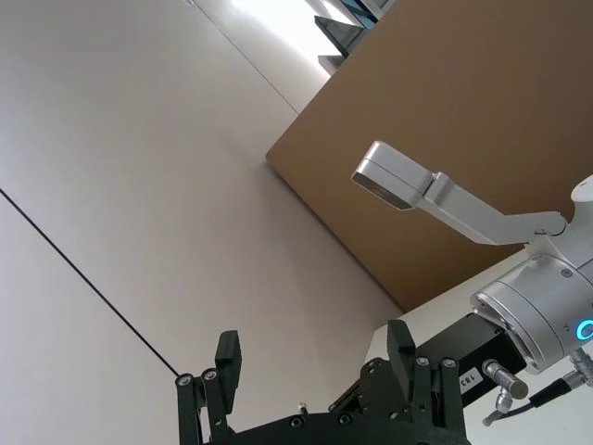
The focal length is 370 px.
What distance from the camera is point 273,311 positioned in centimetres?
71.4

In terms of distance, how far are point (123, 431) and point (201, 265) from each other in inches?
11.13

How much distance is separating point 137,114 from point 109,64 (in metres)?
0.135

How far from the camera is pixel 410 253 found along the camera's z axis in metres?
0.909

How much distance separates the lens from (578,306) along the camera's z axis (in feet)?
0.886

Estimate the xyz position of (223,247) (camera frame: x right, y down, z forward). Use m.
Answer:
(-0.146, 0.061, 0.718)

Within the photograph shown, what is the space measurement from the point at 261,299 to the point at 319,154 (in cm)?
37.6

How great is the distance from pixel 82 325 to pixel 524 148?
823 millimetres

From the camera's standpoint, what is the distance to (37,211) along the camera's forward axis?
0.526 m

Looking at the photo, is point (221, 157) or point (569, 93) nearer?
point (569, 93)

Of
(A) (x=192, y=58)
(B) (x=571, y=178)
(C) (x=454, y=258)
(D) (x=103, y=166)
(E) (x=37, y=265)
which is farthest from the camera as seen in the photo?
(A) (x=192, y=58)

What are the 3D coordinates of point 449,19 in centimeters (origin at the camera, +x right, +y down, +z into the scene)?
(28.1, -36.6, 66.9)

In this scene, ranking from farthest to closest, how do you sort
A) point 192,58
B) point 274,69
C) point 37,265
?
point 274,69, point 192,58, point 37,265

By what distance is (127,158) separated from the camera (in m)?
0.677

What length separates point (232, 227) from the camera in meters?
0.761

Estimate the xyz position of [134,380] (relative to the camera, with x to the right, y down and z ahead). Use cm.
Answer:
(-22.1, 22.1, 48.9)

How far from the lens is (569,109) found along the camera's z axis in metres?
0.663

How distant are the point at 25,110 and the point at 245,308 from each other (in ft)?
1.622

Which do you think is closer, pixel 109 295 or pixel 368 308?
pixel 109 295

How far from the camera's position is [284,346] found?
68.6 centimetres

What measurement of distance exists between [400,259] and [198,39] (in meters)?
0.839

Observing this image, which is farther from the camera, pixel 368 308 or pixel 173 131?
pixel 368 308

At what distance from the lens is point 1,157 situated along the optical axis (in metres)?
0.532
